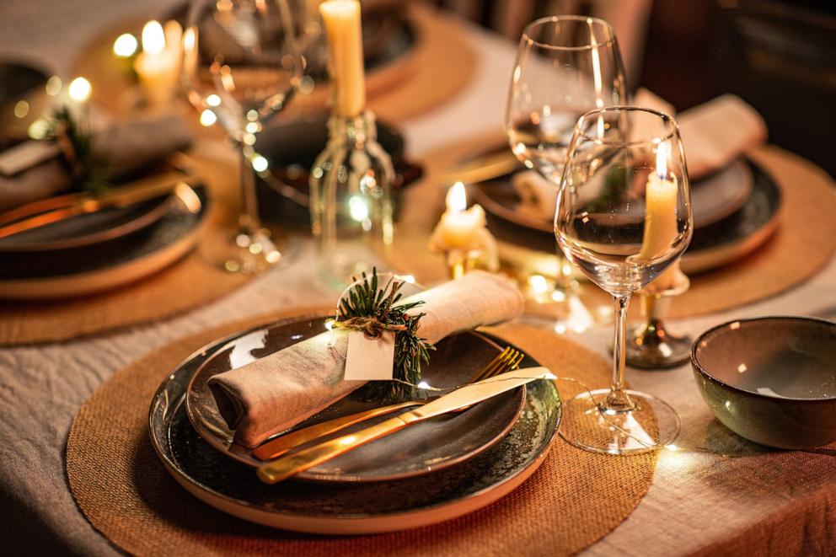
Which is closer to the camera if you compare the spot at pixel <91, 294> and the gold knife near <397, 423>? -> gold knife near <397, 423>
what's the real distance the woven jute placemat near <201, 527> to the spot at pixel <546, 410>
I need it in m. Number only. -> 0.239
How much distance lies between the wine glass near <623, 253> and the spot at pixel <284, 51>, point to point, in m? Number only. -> 0.405
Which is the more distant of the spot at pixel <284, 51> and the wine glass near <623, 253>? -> spot at pixel <284, 51>
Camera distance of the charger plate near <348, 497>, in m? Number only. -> 0.903
